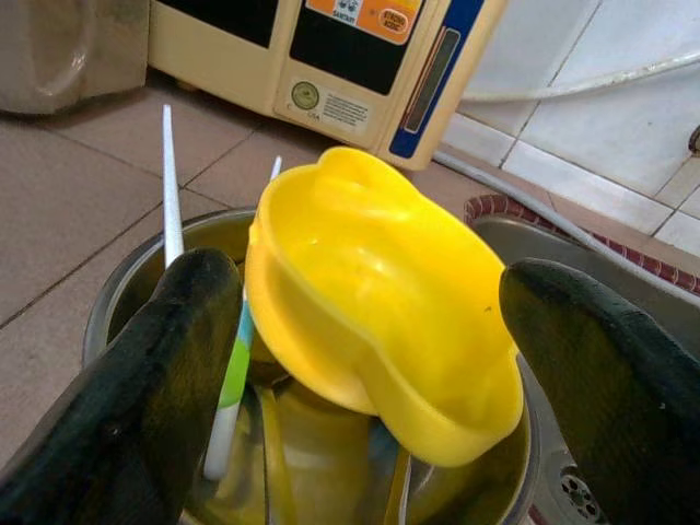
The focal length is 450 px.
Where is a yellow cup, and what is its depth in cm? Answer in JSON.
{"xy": [373, 289], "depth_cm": 19.4}
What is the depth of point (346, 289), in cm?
19.0
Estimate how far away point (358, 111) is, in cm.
30.0
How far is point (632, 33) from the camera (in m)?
0.392
